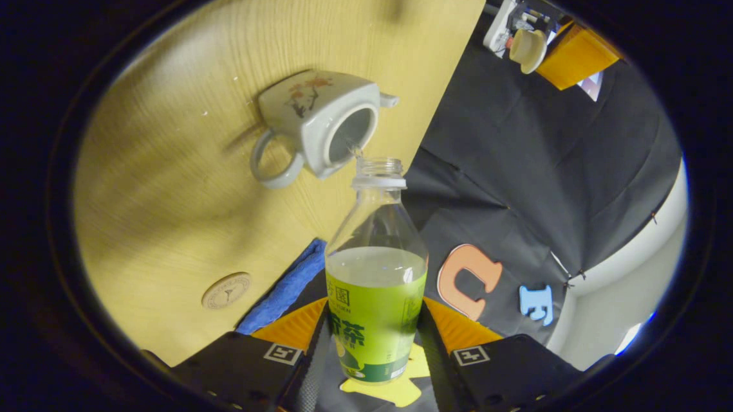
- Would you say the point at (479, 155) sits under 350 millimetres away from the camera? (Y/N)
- N.
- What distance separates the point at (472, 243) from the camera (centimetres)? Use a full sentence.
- The camera sees the point at (472, 243) at a depth of 71.9 centimetres.
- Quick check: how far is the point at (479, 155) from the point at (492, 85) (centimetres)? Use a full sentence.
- In the real scene, the point at (479, 155) and the point at (492, 85) are separated by 46.0 centimetres, point to point.
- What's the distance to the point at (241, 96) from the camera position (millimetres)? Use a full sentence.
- The camera sees the point at (241, 96) at a depth of 121 millimetres.
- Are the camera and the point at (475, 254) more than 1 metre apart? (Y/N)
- N.
